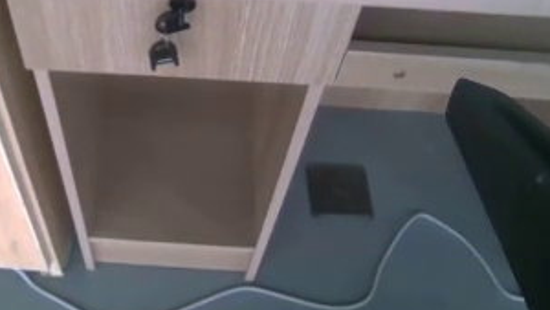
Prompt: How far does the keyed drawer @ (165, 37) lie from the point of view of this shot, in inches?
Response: 19.0 in

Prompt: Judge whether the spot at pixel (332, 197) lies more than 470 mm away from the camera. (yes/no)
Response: yes

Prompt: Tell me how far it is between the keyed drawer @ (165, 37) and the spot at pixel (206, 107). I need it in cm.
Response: 57.5 cm

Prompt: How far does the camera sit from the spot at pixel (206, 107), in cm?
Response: 105.7 cm

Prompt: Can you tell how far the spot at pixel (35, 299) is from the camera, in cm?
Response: 93.2 cm

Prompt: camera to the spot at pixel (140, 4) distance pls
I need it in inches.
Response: 17.6 in

